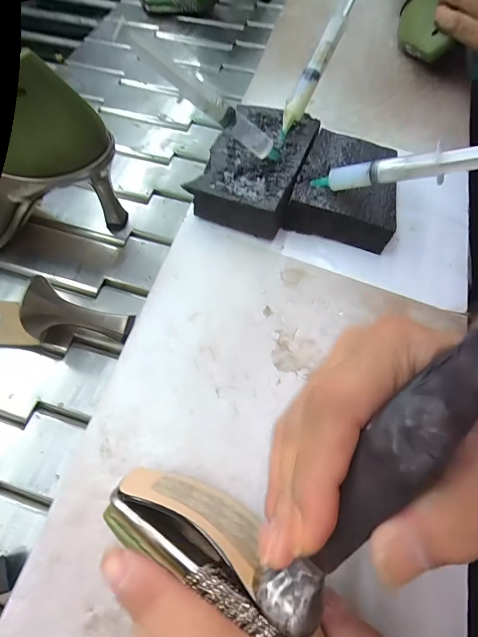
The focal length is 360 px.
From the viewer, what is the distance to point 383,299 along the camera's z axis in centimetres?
29.0

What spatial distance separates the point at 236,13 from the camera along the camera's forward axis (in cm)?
64.1

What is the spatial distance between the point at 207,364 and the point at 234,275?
0.080 meters

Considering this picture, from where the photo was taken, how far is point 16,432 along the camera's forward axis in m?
0.293

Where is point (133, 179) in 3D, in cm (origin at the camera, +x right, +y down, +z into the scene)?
(-12.1, -16.1, 41.4)

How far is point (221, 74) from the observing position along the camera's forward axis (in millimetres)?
526

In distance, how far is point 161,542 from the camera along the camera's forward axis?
151 millimetres

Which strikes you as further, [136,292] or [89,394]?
[136,292]

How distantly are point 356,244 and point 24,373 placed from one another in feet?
1.016

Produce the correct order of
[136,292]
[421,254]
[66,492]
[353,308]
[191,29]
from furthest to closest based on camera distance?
[191,29]
[136,292]
[421,254]
[353,308]
[66,492]

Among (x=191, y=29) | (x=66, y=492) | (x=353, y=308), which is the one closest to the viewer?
(x=66, y=492)

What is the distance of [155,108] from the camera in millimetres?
473

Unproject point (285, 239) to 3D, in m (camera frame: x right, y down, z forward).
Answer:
(0.041, -0.070, 0.316)

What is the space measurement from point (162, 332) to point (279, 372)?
0.093 metres

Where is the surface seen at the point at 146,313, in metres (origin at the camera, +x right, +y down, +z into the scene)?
(-0.073, -0.004, 0.282)

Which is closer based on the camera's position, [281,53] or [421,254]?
[421,254]

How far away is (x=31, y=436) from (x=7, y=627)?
0.421 ft

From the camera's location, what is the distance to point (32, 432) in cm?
29.3

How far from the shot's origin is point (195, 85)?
0.258 metres

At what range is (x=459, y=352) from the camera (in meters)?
0.133

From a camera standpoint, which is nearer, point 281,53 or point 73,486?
point 73,486

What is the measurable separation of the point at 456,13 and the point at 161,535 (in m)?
0.536

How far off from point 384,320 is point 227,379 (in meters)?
0.137
